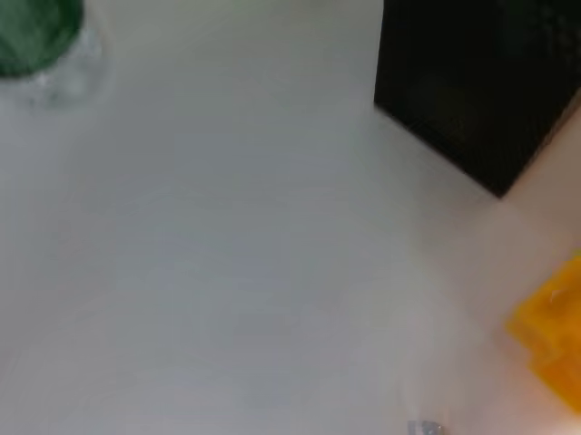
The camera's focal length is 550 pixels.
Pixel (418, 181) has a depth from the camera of 23.9 cm.
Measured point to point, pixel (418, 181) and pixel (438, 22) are 7.6 cm apart.
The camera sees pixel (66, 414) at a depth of 21.9 cm.
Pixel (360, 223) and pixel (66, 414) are 14.1 cm apart.
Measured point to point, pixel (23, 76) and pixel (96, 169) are 4.8 cm apart.
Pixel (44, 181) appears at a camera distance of 25.1 cm.
